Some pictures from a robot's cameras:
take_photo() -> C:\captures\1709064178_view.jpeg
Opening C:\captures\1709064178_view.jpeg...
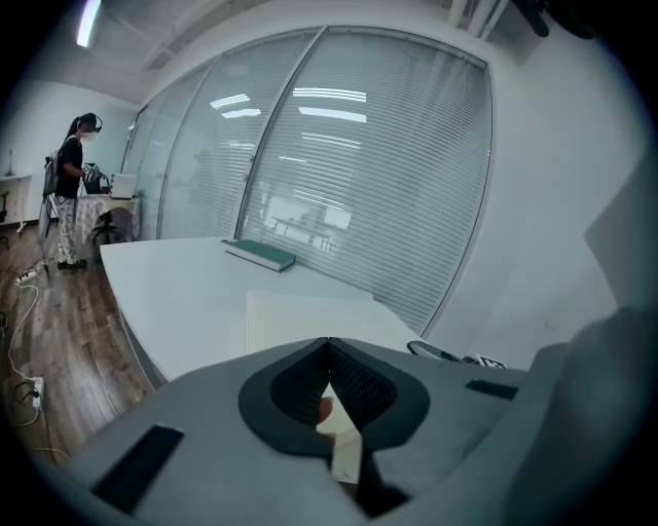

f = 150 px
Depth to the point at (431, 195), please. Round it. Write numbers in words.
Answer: twenty-one inches
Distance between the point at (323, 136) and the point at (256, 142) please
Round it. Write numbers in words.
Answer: fourteen inches
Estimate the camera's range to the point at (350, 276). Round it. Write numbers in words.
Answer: twenty-six inches
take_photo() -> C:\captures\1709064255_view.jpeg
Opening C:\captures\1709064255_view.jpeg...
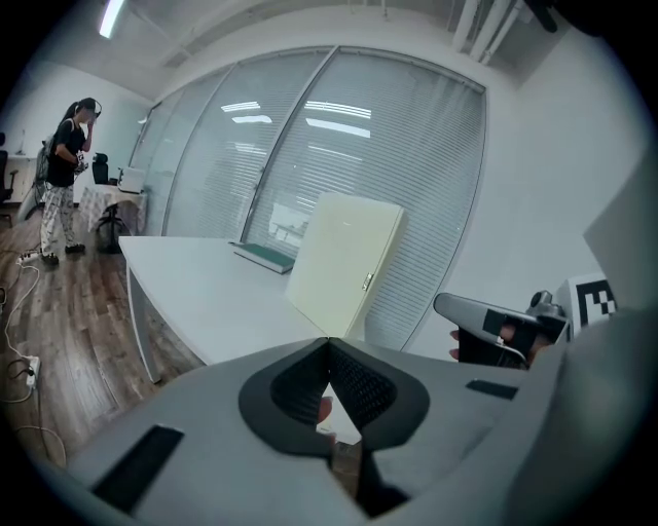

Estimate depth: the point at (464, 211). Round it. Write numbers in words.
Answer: twenty-two inches
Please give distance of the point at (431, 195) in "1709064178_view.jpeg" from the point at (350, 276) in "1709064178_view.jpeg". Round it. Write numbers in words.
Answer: nineteen inches
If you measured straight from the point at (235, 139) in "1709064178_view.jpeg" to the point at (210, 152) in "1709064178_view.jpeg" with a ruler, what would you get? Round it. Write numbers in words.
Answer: nine inches
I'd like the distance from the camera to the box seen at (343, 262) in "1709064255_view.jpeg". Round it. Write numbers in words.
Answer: thirteen inches
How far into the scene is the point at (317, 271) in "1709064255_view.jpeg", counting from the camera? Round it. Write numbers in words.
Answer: fifteen inches
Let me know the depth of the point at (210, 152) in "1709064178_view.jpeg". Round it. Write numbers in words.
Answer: twenty-eight inches
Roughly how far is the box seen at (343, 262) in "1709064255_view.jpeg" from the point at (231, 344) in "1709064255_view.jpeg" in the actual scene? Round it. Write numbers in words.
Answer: ten inches
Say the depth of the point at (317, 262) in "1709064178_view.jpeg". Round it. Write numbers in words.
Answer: twenty-seven inches
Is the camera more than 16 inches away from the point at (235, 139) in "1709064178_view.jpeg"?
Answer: yes
